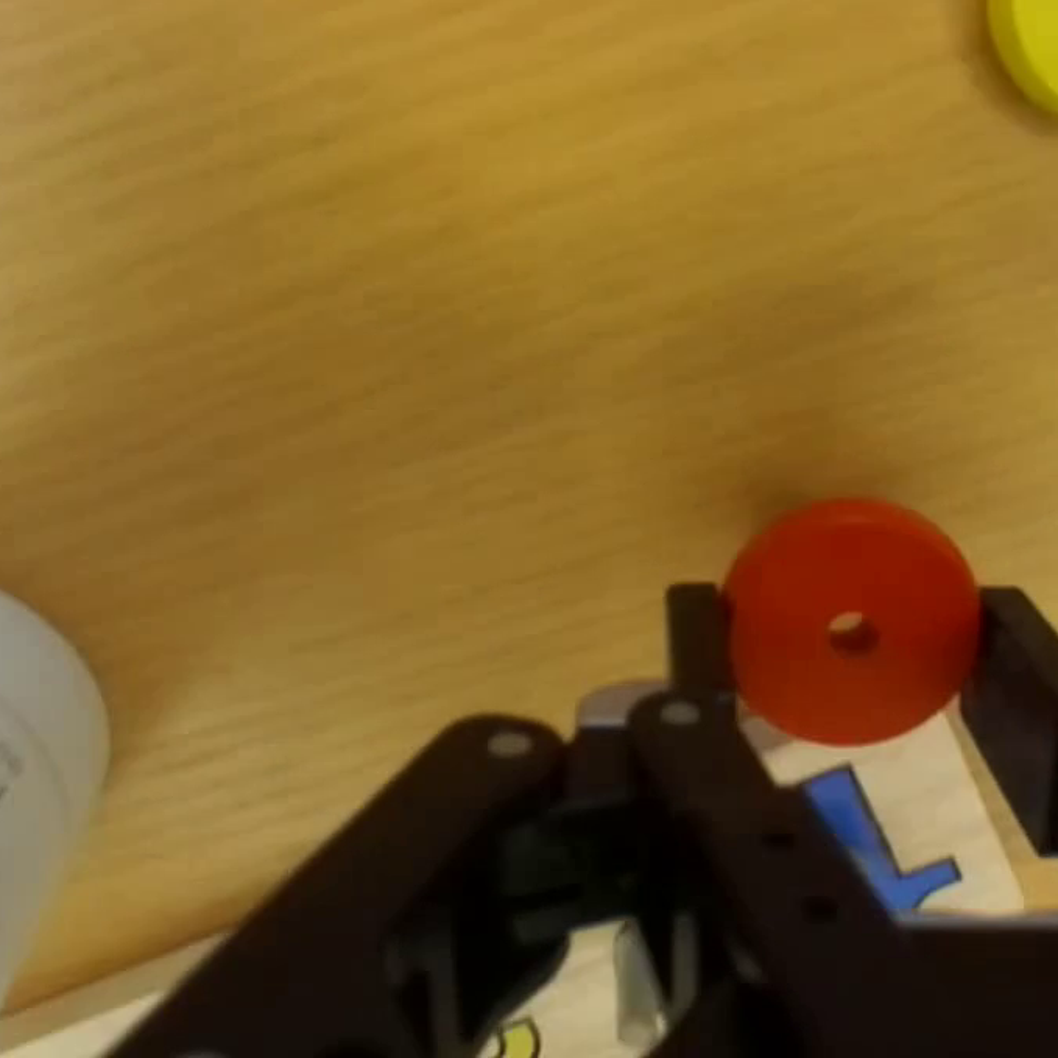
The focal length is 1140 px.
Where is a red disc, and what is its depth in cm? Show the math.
Pixel: (848, 580)
Edges: (730, 633), (978, 611)
Size in pixels = √((978 - 730)² + (633 - 611)²) = 249 px
True size ≈ 3.4 cm
Depth = focal length × true size / size in pixels = 1140 × 3.4 / 249 = 15.6 cm
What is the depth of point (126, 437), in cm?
17.9
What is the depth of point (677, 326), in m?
0.17
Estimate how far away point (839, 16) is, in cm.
15.6
